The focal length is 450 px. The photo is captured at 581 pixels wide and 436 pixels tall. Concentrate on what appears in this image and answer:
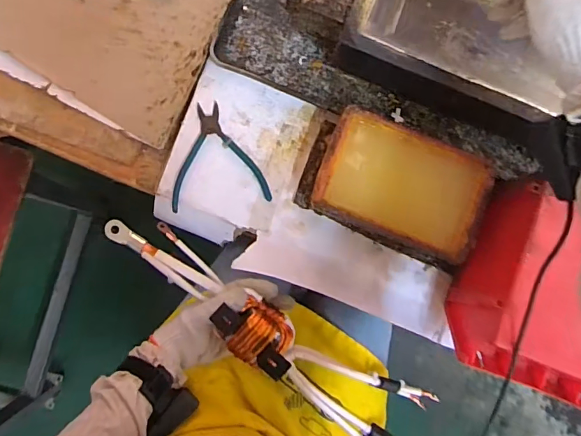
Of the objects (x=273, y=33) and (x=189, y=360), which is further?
(x=273, y=33)

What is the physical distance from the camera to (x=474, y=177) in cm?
56.0

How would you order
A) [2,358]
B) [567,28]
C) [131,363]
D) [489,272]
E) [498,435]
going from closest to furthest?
[567,28]
[131,363]
[489,272]
[2,358]
[498,435]

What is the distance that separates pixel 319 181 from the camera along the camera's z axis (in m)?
0.534

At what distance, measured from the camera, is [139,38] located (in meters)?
0.609

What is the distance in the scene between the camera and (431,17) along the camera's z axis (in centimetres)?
54.0

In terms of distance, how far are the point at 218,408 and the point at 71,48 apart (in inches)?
20.47

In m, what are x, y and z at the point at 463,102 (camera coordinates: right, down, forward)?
(0.231, -0.155, 0.615)

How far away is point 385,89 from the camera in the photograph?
2.033ft

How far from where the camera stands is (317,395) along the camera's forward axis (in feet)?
1.881

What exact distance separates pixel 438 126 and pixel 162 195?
382mm

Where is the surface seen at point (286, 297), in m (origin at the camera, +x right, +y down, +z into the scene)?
(-0.006, 0.103, 0.580)

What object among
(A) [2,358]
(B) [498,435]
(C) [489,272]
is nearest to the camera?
(C) [489,272]

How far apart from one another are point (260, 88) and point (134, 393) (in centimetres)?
40.4

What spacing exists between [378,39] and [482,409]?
1324mm

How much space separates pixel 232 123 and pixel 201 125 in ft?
0.134

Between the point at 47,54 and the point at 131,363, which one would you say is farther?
the point at 47,54

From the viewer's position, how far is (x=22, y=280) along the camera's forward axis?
4.276 ft

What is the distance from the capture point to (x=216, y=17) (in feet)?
1.903

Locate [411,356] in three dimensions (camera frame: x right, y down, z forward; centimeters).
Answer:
(36.5, 42.0, 137.8)

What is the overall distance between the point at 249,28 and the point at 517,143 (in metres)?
0.397

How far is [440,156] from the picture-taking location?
0.561m

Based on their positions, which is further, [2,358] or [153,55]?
[2,358]
